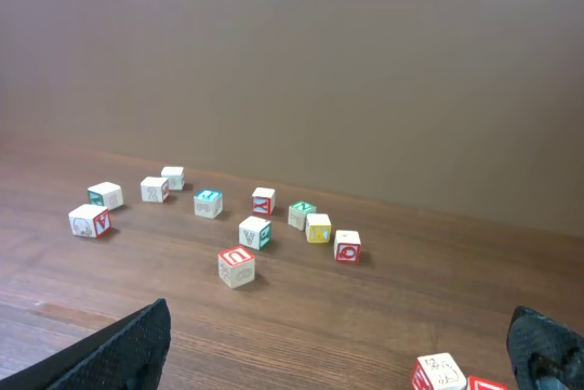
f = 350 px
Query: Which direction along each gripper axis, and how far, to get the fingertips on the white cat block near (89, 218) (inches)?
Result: Left by 12.1 inches; down by 5.2 inches; forward by 11.8 inches.
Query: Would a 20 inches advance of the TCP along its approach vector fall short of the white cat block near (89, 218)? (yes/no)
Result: No.
